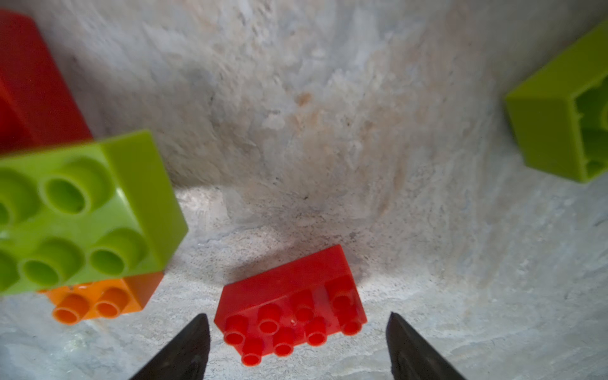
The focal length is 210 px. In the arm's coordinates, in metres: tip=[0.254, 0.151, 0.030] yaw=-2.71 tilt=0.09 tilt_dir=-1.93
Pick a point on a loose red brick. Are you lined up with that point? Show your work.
Loose red brick: at (289, 306)
Where the gripper would land: (296, 322)
Offset right in the picture ≈ -0.003 m
Offset up in the picture ≈ 0.009 m
Picture right, in the arm's axes = (cos(yaw), sin(yaw)) = (cos(-2.71), sin(-2.71)) = (-0.908, -0.418)
Picture up, in the arm's axes = (-sin(yaw), cos(yaw)) = (0.418, -0.908)
Move = offset right × picture right + offset up × picture up = -0.003 × (-0.908, -0.418) + 0.009 × (0.418, -0.908) = (0.006, -0.007) m
New position = tip + move = (0.254, 0.151) + (0.006, -0.007) = (0.260, 0.144) m
Distance to move = √(0.006² + (-0.007)²) = 0.009 m
Lined up (within 0.02 m)? 0.009 < 0.02, so yes
